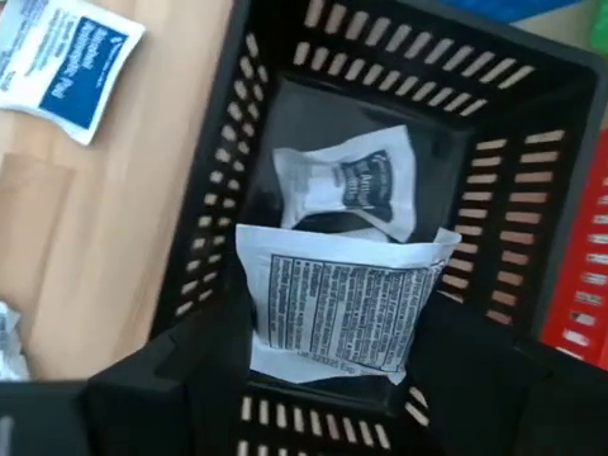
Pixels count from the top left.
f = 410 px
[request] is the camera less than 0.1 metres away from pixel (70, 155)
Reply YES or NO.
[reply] NO
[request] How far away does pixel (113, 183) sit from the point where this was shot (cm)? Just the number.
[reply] 15.8
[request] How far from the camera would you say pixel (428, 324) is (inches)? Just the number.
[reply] 3.5
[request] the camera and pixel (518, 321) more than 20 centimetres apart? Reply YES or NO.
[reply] NO
